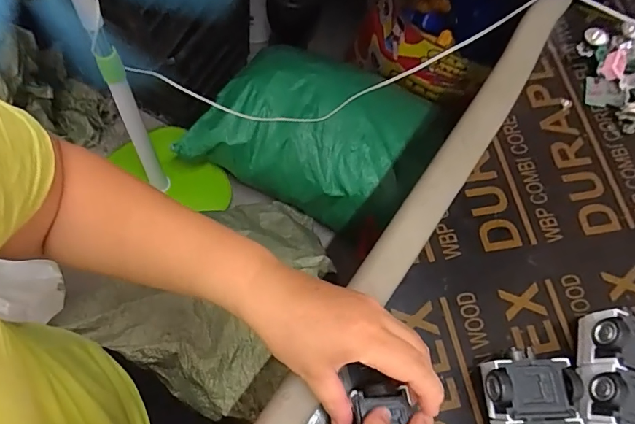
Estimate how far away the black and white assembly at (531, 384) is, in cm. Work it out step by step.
Opposite edges: (482, 387), (582, 387)
Real size ≈ 7.8 cm
Size in the image = 582 - 482 = 100 px
Focal length ≈ 440 px
Depth = focal length * real size / size in the image = 440 * 7.8 / 100 = 34.3 cm
